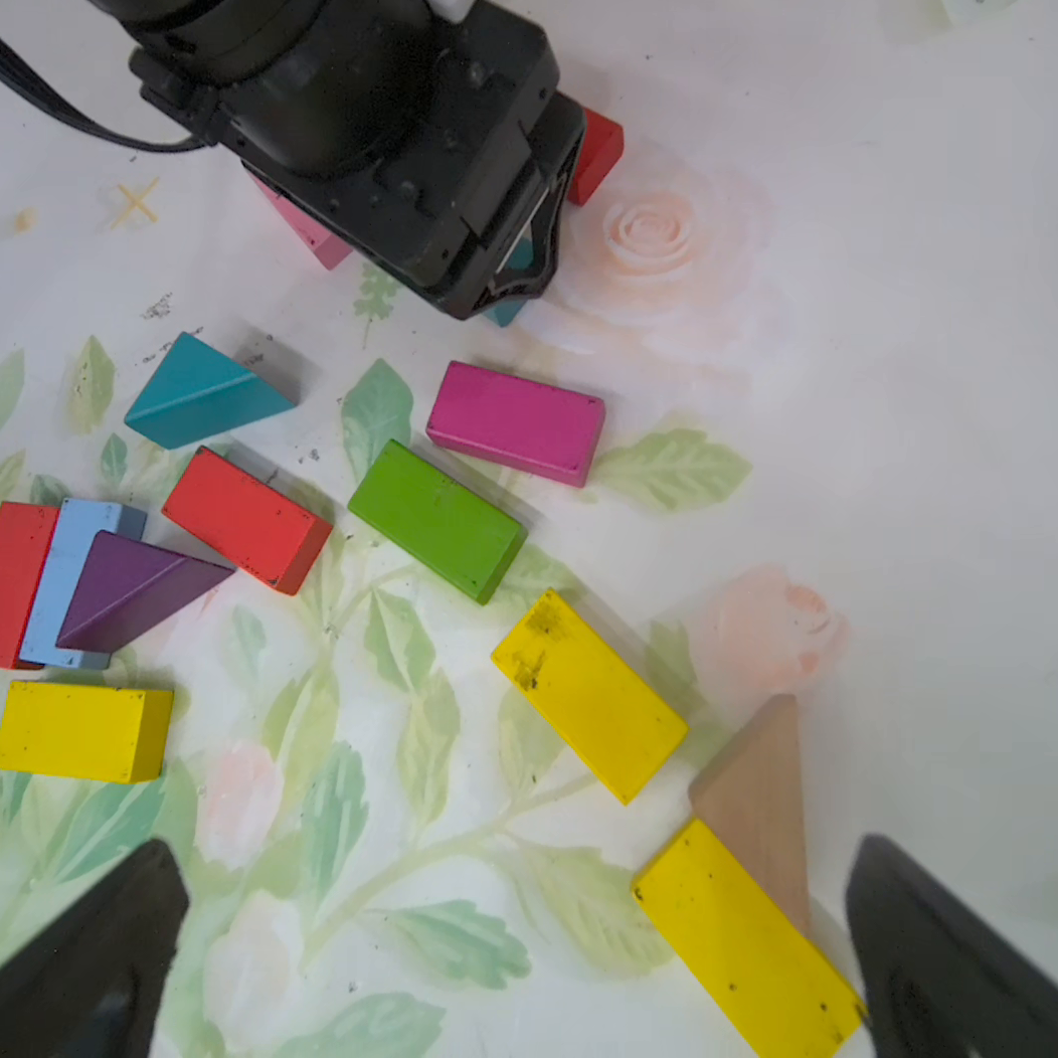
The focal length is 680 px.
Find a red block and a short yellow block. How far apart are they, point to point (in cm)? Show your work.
Red block: at (223, 507), depth ≈ 25.4 cm
Short yellow block: at (90, 733), depth ≈ 24.3 cm
Difference in the image plane ≈ 8.7 cm
Depth difference = 25.4 − 24.3 = 1.1 cm
Total distance = √(difference in the image plane² + depth difference²) = √(8.7² + 1.1²) = 8.8 cm
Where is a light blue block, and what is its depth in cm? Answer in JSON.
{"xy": [82, 515], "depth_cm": 26.5}
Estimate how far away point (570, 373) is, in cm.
25.7
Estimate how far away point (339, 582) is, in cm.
25.4
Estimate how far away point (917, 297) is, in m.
0.238
